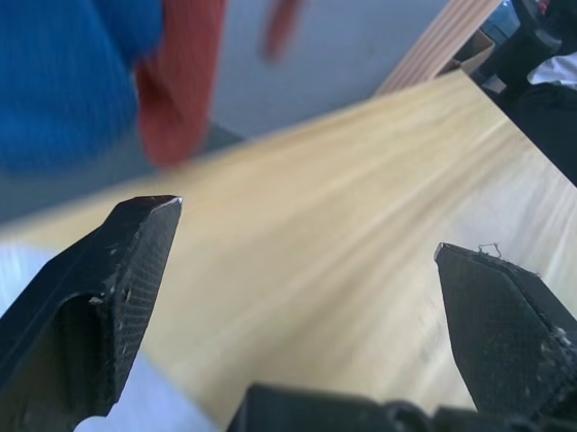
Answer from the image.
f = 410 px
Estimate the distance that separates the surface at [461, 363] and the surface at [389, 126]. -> 0.346 meters
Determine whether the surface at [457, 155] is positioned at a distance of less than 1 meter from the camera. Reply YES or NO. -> YES
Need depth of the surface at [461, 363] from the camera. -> 0.095 meters
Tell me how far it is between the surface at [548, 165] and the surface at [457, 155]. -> 0.141 meters
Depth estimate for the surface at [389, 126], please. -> 0.412 meters
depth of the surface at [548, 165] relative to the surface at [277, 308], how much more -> 0.226 meters
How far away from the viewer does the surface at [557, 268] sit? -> 0.359 meters
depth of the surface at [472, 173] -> 0.408 meters
